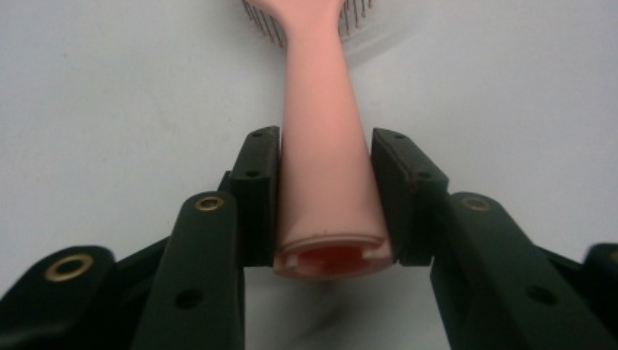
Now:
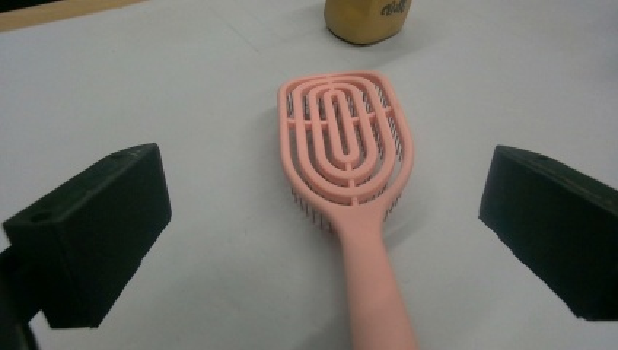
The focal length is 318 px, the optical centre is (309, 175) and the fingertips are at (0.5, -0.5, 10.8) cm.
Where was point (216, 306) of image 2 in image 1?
[149, 130]
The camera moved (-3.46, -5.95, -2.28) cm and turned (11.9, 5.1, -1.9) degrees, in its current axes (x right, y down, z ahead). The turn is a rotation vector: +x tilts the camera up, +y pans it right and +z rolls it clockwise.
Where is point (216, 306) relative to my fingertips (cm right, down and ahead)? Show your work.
Same point in image 1: (149, 130)
Lens distortion: small
Without the rotation = (149, 130) rotated by (-11.9, -5.1, 1.9) degrees = (114, 190)
Disparity in y = 190 - 306 = -116 px
Pixels from centre = 190 - 175 = 15 px
Depth = (focal length × move down - pixels from centre × move ahead) / disparity = (318 × (-5.95) - 15 × (-2.28)) / (-116) = (-1892.1 - (-34.2)) / (-116) = -1857.9 / (-116) = 16.0 cm
Right of the camera = (x - centre x) × depth / focal length = (216 - 309) × 16.0 / 318 = -4.7 cm
Down from the camera = (y - centre y) × depth / focal length = (306 - 175) × 16.0 / 318 = 6.6 cm
From the fingertips = (right, down, depth) - fingertips = (-4.7, 6.6, 16.0) - (0.5, -0.5, 10.8) = (-5.2, 7.1, 5.2) cm
Between the fingers? no
